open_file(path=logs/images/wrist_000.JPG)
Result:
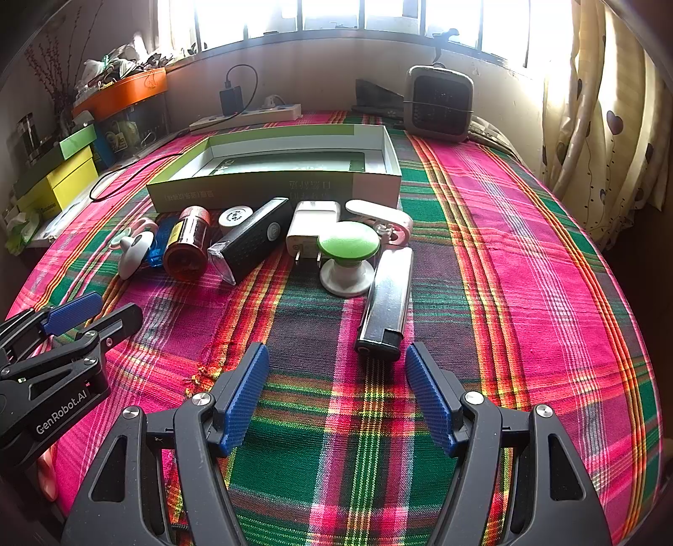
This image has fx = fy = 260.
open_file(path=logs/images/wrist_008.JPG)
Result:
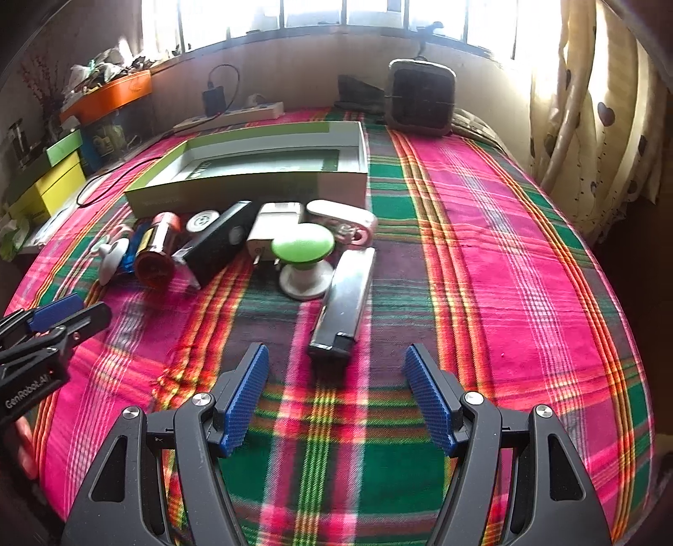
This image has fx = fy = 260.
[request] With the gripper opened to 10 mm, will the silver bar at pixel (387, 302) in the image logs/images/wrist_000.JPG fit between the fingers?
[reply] No.
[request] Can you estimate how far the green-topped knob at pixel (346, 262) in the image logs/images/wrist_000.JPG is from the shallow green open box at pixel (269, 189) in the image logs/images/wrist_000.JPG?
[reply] Looks like 108 mm.
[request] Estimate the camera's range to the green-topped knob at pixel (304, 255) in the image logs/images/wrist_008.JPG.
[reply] About 132 mm from the camera.
